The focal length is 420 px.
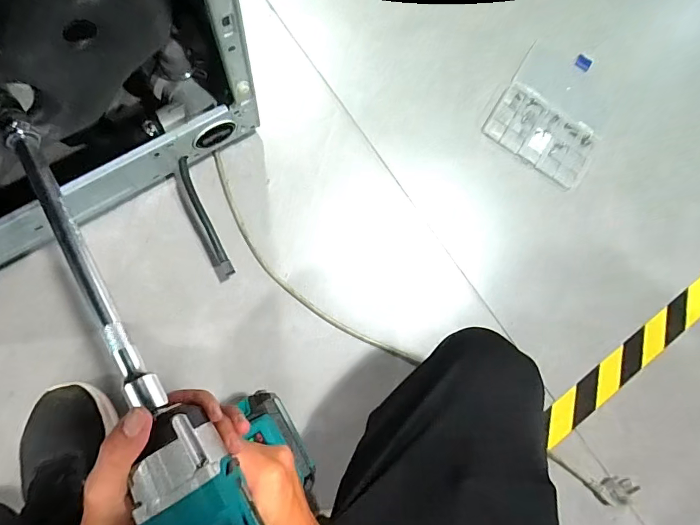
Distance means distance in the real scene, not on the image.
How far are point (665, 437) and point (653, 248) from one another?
325 mm

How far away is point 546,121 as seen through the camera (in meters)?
0.67

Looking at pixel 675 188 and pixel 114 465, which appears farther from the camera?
pixel 675 188

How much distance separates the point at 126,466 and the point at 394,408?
23.6 cm

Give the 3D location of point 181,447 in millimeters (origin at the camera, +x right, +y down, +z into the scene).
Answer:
(-101, 110, 253)

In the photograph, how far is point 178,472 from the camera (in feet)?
0.81

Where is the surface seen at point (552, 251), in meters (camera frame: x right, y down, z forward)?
(0.315, -0.016, 0.661)

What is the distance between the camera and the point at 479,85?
0.66 m

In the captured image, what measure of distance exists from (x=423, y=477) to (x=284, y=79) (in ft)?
1.82

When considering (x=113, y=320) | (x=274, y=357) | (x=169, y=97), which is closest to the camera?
(x=113, y=320)

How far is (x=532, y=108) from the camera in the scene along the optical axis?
0.66 m

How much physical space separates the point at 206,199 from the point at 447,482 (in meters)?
0.46

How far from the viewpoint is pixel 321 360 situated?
587mm

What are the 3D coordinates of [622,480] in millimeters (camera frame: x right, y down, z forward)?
(391, 314, 609)

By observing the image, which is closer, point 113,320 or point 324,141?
point 113,320

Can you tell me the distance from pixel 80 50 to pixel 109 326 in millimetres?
210

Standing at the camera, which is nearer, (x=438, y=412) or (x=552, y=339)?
(x=438, y=412)

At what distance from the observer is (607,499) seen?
0.61m

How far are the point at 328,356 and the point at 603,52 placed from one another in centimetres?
64.5

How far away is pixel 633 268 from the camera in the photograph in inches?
25.55

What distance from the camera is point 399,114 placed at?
65.8 cm

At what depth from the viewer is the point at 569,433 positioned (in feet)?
2.06

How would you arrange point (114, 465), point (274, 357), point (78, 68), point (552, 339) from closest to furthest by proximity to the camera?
1. point (114, 465)
2. point (78, 68)
3. point (274, 357)
4. point (552, 339)
